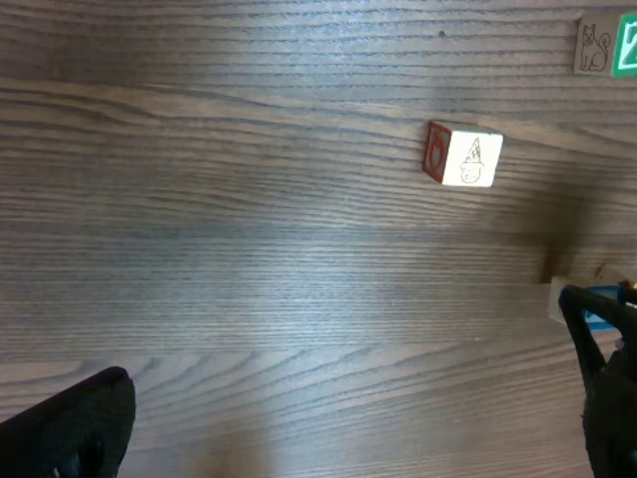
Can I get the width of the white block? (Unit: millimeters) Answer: 38
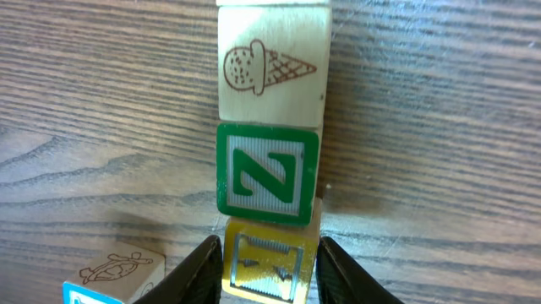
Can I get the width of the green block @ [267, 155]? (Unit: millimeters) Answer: 29
